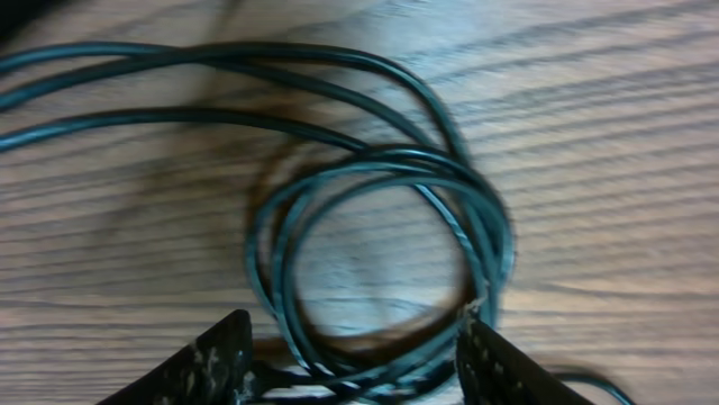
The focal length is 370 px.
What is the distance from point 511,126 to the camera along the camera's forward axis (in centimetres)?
13.5

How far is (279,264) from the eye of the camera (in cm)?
14.5

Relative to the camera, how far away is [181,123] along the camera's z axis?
128 millimetres

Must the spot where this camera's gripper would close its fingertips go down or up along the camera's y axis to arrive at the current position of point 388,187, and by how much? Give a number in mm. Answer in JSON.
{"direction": "up", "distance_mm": 40}

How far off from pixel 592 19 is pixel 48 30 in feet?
0.595

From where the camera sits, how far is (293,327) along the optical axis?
15.3 cm

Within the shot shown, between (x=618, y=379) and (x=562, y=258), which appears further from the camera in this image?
(x=618, y=379)

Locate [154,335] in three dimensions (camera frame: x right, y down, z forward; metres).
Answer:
(-0.088, 0.056, 0.154)

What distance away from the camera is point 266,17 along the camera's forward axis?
119 mm

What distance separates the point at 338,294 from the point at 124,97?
0.107 m

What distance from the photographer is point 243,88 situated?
126 mm

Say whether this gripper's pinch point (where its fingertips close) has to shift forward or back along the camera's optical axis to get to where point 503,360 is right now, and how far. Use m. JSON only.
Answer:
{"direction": "back", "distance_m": 0.027}

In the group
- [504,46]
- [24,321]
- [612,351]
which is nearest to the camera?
[504,46]

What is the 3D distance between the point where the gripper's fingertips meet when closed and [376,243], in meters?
0.055

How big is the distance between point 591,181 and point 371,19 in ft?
0.344

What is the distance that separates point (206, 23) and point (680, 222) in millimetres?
199

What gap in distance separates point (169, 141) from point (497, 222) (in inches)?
4.98

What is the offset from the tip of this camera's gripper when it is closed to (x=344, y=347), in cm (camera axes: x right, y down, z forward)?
(-0.6, 3.0, 6.6)

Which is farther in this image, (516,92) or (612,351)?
(612,351)

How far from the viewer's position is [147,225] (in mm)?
139

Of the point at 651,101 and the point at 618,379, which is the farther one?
the point at 618,379

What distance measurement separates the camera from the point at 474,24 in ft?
0.405

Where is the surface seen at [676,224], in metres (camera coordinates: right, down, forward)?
(0.133, 0.009, 0.152)

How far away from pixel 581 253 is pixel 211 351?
5.81 inches

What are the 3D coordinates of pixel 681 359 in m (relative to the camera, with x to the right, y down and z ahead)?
(0.155, 0.075, 0.174)

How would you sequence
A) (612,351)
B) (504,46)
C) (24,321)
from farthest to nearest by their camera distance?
(612,351)
(24,321)
(504,46)

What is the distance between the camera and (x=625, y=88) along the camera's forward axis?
13.3 centimetres
